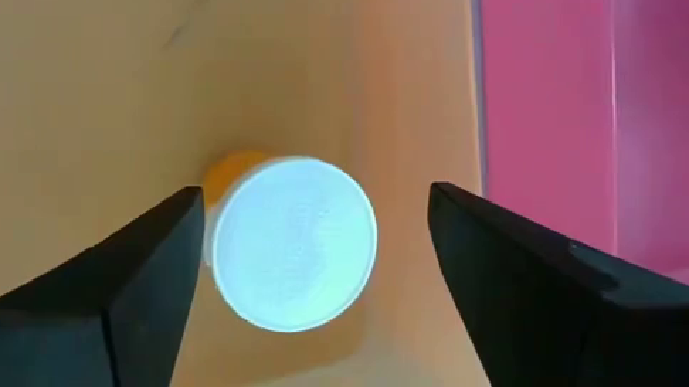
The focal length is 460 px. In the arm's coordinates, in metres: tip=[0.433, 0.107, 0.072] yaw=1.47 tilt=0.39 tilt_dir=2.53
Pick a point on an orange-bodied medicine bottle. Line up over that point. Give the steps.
Orange-bodied medicine bottle: pixel (291, 243)
Going straight down, the gripper lands at: (313, 198)
Gap right in the image ≈ -0.005 m
Gap up in the image ≈ -0.013 m
Image right, in the arm's axes = (cos(yaw), sin(yaw)) = (cos(1.47), sin(1.47)) = (0.101, 0.995)
Image up, in the arm's axes = (-sin(yaw), cos(yaw)) = (-0.995, 0.101)
Move = gap right × image right + gap up × image up = -0.005 × (0.101, 0.995) + (-0.013) × (-0.995, 0.101) = (0.012, -0.006) m
Goal = tip + move = (0.433, 0.107) + (0.012, -0.006) = (0.445, 0.101) m
Length of the move = √(0.012² + (-0.006)²) = 0.013 m
Lined up already (within 0.02 m)? 0.013 < 0.02, so yes
